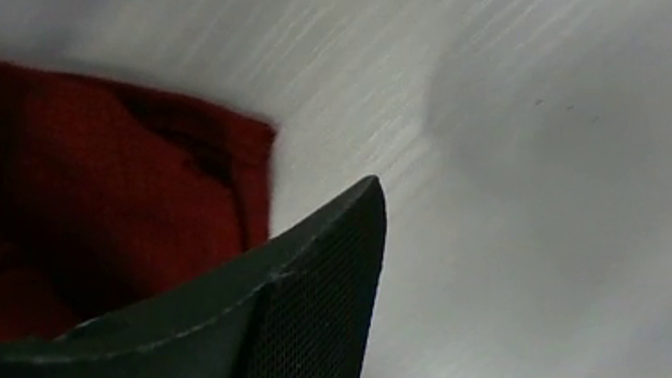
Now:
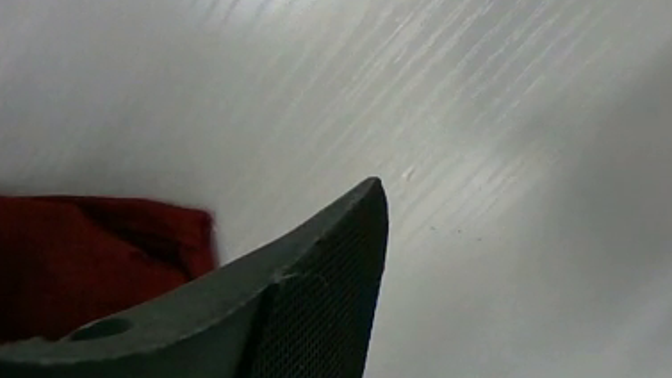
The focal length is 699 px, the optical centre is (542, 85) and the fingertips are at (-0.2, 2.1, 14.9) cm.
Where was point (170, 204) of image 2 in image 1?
[223, 105]
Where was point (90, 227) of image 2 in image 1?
[126, 125]
